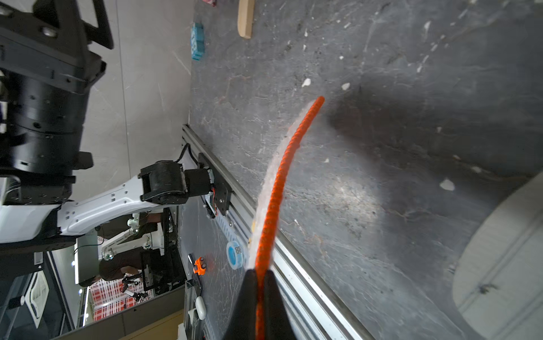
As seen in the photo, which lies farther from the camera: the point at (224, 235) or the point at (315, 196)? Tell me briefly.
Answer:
Looks like the point at (224, 235).
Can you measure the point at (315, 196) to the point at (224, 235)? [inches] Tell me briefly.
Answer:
Just about 11.8 inches.
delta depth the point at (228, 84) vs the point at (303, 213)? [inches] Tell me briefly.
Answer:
It's 5.7 inches farther away.
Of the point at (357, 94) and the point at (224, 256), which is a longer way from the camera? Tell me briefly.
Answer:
The point at (224, 256) is further.
